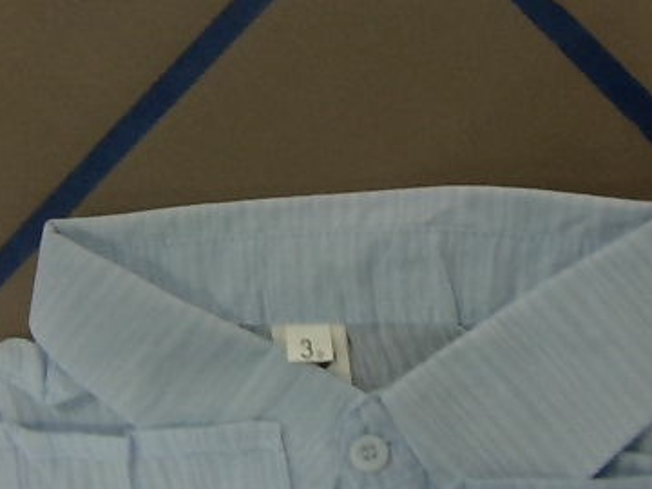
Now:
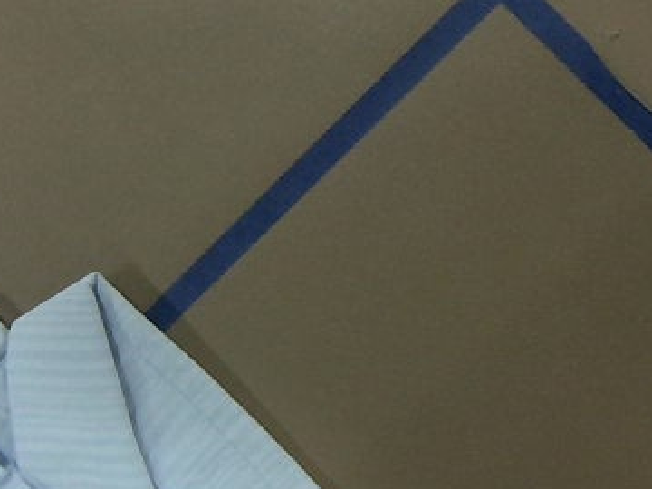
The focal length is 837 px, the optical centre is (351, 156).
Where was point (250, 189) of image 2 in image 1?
[147, 70]
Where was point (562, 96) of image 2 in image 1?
out of view
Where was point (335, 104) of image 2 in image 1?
out of view
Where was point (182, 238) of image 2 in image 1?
[82, 120]
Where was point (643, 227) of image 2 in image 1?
[526, 99]
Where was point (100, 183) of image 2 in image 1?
[1, 68]
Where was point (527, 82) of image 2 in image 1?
out of view
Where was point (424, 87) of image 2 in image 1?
out of view
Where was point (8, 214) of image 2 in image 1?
out of view
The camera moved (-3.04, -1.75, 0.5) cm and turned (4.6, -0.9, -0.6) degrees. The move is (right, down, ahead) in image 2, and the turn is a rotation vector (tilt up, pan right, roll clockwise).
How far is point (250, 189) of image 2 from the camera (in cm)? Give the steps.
Same point in image 1: (147, 70)
Lens distortion: small
Without the rotation = (147, 70) rotated by (-4.6, 0.9, 0.6) degrees = (162, 136)
Disparity in x = 162 - 250 = -88 px
Pixels from centre = 162 - 351 = -189 px
Depth = (focal length * move right - pixels from centre * move ahead) / disparity = (837 * (-3.04) - (-189) * 0.5) / (-88) = (-2544.48 - (-94.5)) / (-88) = -2449.98 / (-88) = 27.8 cm
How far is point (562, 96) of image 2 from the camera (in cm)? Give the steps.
Same point in image 1: out of view, so can't triangulate
Depth by eye: about 26.1 cm
